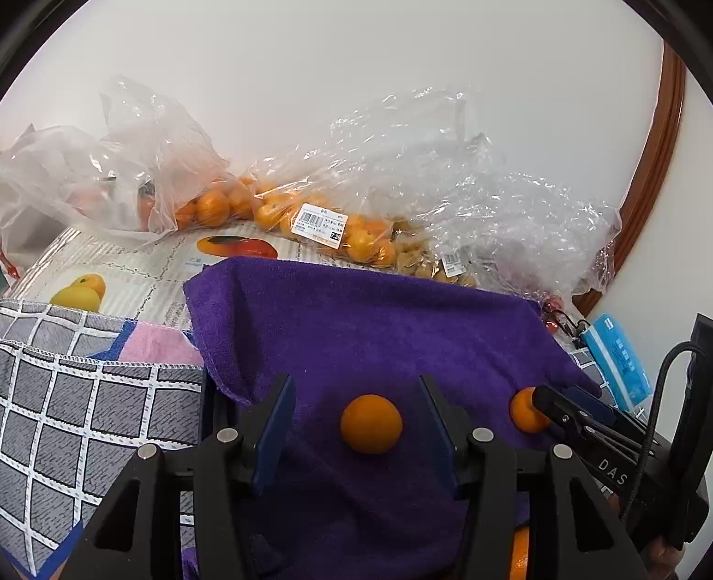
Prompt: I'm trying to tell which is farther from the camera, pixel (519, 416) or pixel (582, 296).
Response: Pixel (582, 296)

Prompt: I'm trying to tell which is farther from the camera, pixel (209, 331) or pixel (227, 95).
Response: Pixel (227, 95)

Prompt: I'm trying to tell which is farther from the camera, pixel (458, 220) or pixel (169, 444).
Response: Pixel (458, 220)

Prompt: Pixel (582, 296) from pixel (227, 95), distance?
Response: 81.1 cm

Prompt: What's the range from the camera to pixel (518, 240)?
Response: 29.5 cm

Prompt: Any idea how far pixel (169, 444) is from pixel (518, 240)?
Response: 37.3 cm

